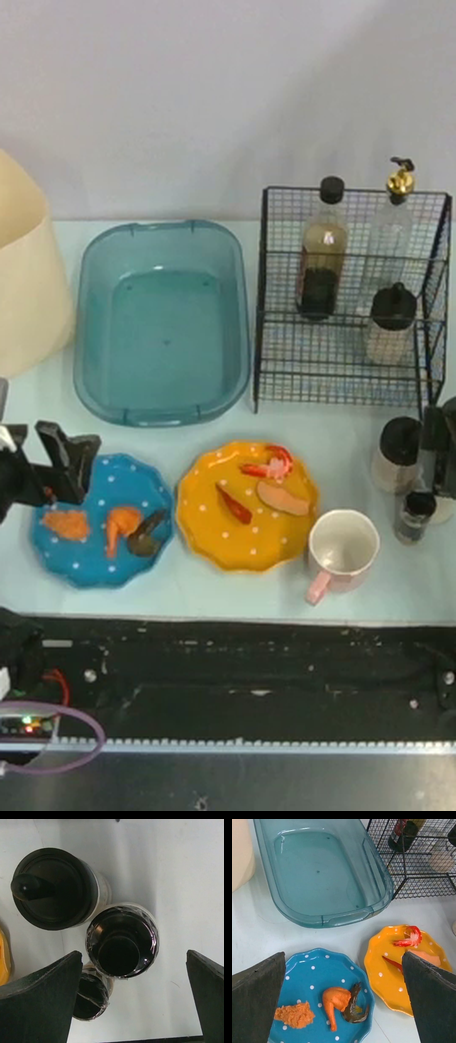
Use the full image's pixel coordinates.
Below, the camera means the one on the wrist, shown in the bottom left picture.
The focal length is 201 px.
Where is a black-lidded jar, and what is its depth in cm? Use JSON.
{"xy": [121, 941], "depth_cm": 12.0}
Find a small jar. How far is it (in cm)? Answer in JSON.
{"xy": [91, 996], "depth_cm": 16.2}
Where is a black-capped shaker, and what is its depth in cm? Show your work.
Location: (54, 889)
Opposite edges: (32, 924), (81, 860)
Span in pixels = sqrt((81 - 32)^2 + (924 - 860)^2) = 81 px
Physical span: about 6.1 cm
Distance from the camera = focal length * physical span / span in pixels = 201 * 6.1 / 81 = 15.1 cm
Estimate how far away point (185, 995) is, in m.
0.27
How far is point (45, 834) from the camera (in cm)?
24.8
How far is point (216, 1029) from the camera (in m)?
0.10
